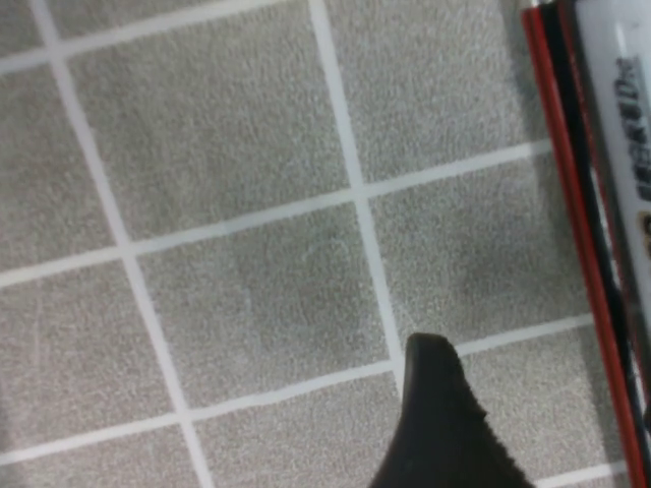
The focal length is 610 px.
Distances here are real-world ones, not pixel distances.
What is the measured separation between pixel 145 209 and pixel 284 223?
2.7cm

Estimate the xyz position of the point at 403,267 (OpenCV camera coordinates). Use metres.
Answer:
(0.017, 0.003, 0.125)

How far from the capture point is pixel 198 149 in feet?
0.38

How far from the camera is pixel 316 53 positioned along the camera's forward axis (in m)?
0.11

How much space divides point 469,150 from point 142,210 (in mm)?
64

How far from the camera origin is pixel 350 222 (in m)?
0.12

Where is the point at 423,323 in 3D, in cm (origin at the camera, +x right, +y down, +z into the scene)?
(2.2, 1.5, 12.8)

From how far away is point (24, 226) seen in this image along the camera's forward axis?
12.0 centimetres

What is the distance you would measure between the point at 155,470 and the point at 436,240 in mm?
78

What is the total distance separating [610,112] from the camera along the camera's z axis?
11.2 cm

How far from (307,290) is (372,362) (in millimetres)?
21

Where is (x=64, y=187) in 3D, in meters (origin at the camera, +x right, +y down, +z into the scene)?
(-0.048, -0.012, 0.118)

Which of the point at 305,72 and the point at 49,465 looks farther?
the point at 49,465

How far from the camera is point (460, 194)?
4.77 inches

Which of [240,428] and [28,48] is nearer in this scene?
[28,48]

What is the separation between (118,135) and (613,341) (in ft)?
0.34

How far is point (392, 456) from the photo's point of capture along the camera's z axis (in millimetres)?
67

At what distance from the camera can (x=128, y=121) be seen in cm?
11.5

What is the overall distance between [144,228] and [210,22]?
0.132 feet

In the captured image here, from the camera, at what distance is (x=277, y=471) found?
0.448 feet
